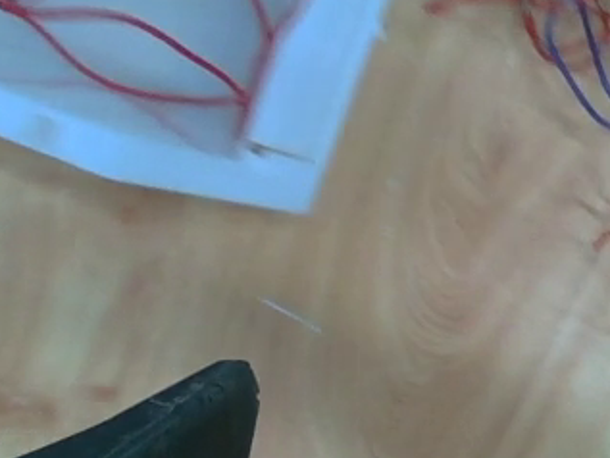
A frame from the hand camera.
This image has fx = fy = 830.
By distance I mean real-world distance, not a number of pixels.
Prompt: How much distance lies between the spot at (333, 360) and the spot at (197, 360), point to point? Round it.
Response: ~0.04 metres.

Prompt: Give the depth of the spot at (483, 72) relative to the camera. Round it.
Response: ~0.26 metres.

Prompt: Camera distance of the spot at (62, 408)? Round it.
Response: ~0.29 metres.

